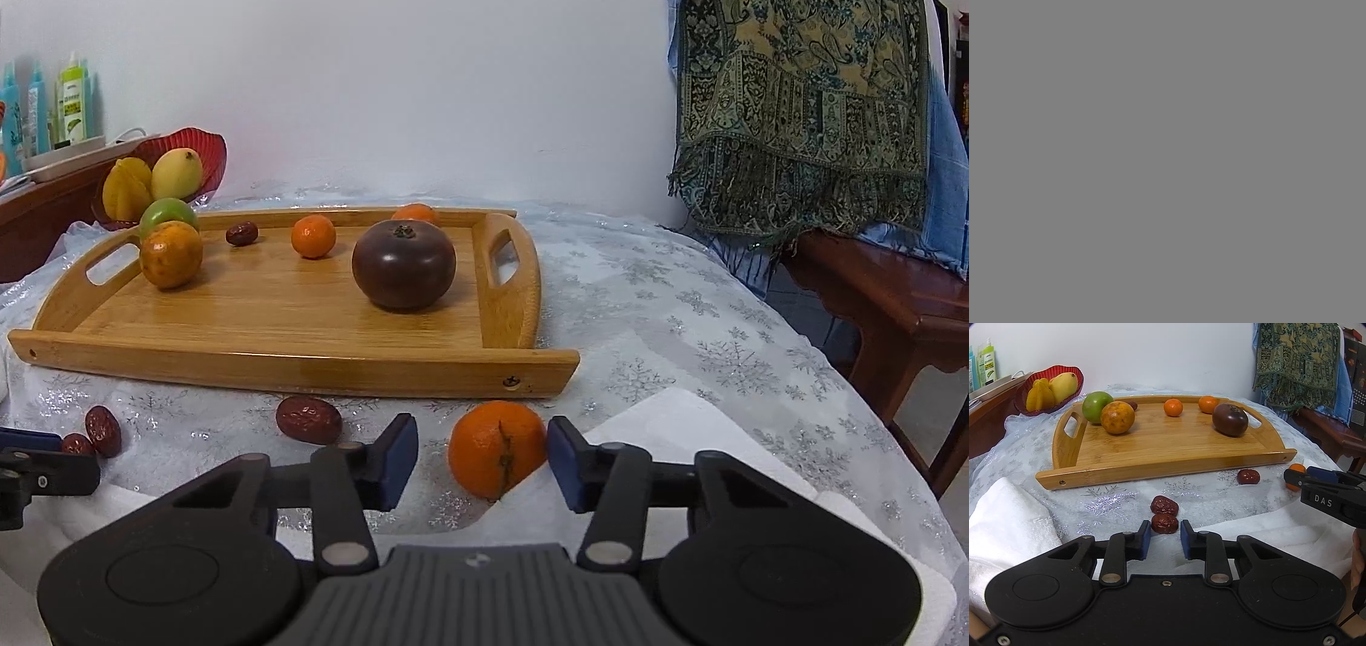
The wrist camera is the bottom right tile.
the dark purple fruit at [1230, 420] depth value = 28 cm.
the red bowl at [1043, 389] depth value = 33 cm.
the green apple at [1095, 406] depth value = 27 cm.
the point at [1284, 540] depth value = 16 cm.
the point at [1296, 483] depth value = 18 cm.
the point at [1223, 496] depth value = 21 cm.
